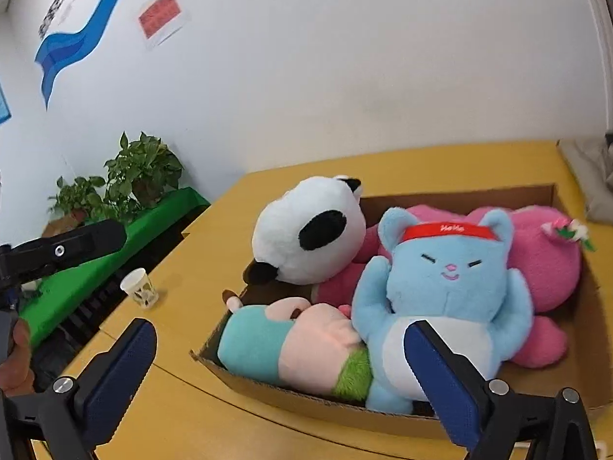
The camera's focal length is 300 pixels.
Input: Which image half, right or left, should the arm drop a lid in so it is on the other side from the red headband?
Output: left
Input: In the camera view, does sliding the panda toward the paper cup mean moving it left or right?
Output: left
Input: Suppose a robot drags the red headband a little to the right. Relative to the image, is that toward the centre or away from the centre?
Output: away from the centre
Input: If the image is given a quarter turn counterclockwise, would the paper cup end up below or above the panda?
Output: below
Input: If the red headband and the paper cup were lined up directly in front of the lens without changing how far each is from it, which would be at least partly hidden, the red headband or the paper cup?
Output: the paper cup
Input: Would `dist(the paper cup) < dist(the red headband)` evaluate to true, with dist measured from the camera?
Output: no
